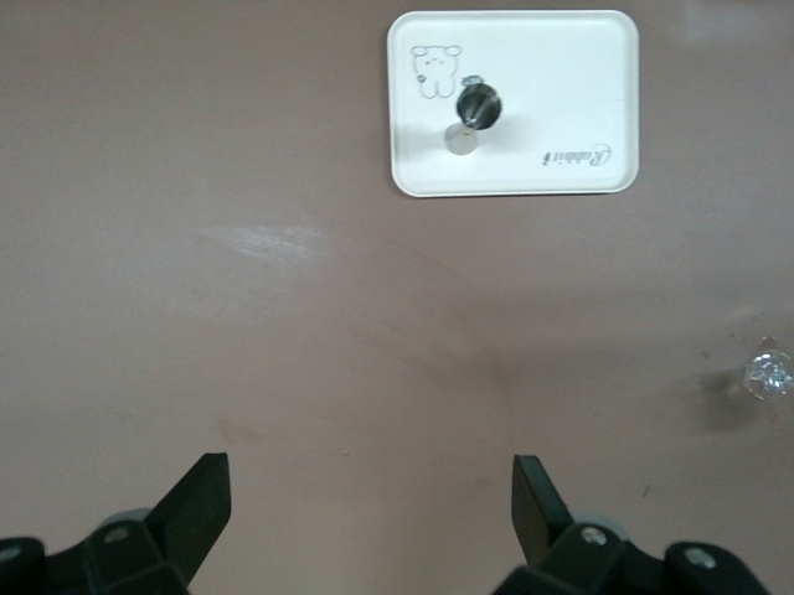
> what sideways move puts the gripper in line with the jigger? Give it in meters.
Right by 0.082 metres.
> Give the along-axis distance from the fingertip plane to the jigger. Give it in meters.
0.334 metres.
